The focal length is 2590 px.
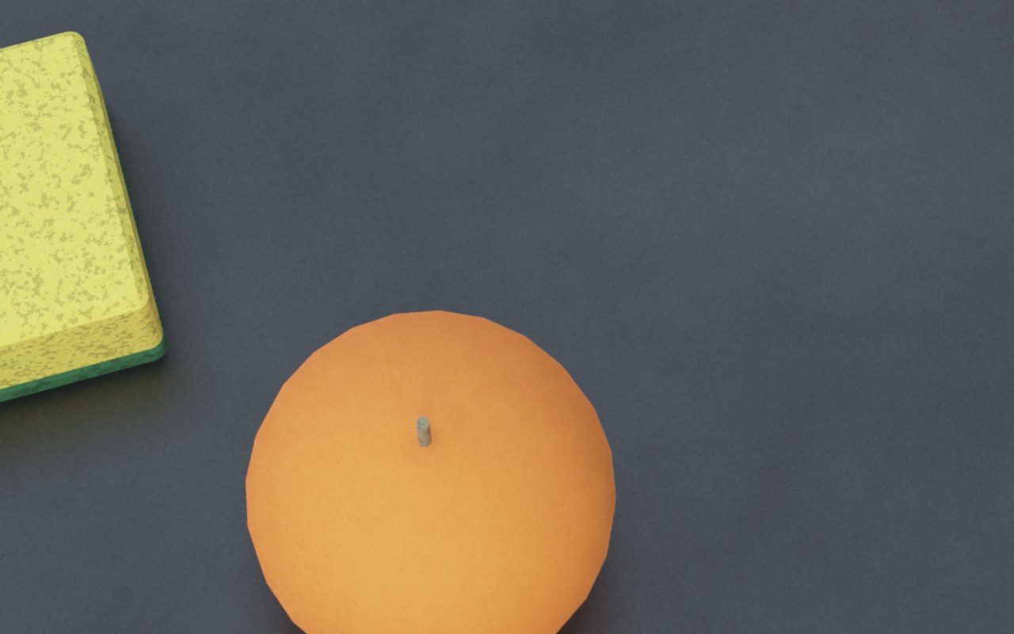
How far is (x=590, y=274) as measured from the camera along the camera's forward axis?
55.7cm

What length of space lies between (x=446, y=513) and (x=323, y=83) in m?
0.139

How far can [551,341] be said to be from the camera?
0.552m

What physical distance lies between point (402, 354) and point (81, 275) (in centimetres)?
7.8

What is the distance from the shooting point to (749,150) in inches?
22.35

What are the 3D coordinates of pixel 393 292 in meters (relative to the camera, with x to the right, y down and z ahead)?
(-0.024, -0.005, 0.556)

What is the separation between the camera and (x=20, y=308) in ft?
1.710

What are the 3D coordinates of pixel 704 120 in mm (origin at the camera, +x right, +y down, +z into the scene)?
(43, -43, 570)

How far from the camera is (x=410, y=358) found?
48.4 cm

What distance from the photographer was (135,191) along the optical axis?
565mm

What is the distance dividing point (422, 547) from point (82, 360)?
0.105 metres

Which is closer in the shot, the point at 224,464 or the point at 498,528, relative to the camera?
the point at 498,528

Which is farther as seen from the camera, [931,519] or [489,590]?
[931,519]

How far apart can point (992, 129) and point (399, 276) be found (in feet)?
0.440

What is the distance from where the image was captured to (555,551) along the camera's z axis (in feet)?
1.573

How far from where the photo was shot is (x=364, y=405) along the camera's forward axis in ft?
1.570

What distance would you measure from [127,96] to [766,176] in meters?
0.142

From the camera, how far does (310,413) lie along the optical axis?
0.483 meters

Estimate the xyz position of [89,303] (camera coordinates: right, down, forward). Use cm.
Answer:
(-8.4, -0.3, 52.1)

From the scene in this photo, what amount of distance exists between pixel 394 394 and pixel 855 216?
0.433 feet
